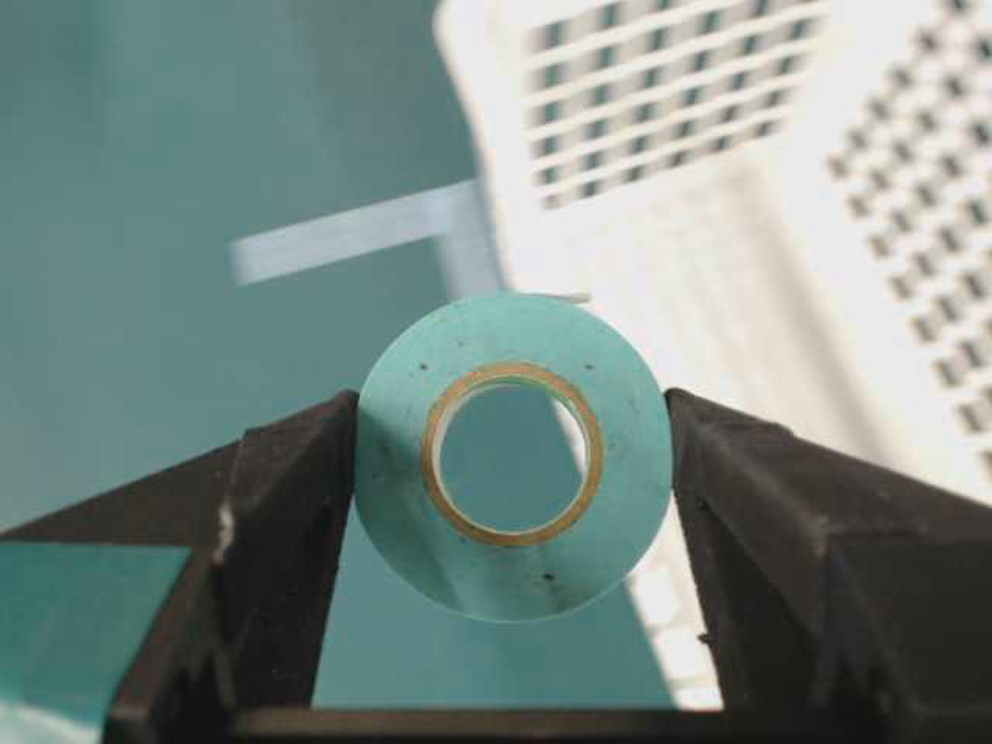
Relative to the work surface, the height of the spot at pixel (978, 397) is 1.2 in.
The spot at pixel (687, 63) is 2.8 in above the work surface.
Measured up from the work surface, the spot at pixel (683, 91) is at 2.3 in.
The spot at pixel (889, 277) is 0.8 in above the work surface.
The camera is 12.5 in above the work surface.
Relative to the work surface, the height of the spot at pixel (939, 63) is 3.4 in.
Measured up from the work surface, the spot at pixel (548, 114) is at 2.8 in.
